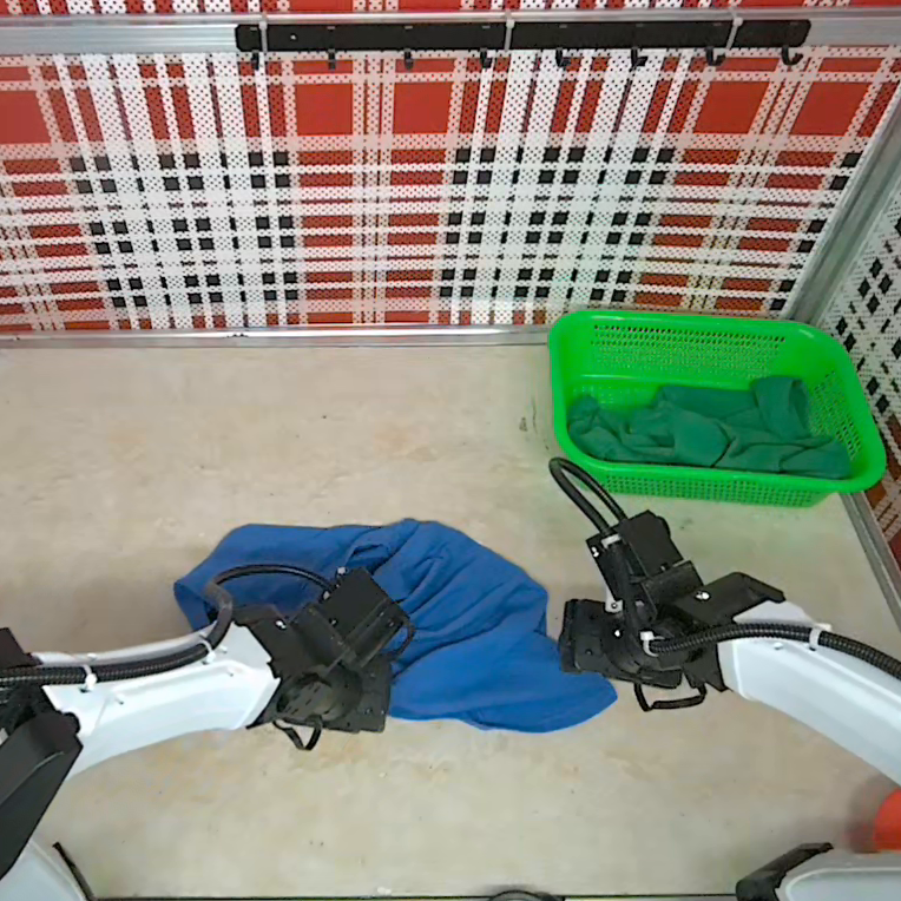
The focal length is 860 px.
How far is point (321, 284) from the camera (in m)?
1.243
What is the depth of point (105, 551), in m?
1.031
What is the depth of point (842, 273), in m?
1.139
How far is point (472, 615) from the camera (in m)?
0.925
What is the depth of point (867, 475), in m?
0.970
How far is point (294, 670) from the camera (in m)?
0.615
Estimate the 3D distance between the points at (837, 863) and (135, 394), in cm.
93.6
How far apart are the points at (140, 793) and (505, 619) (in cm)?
41.2
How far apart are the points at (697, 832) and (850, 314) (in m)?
0.709
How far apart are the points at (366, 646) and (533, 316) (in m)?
0.715
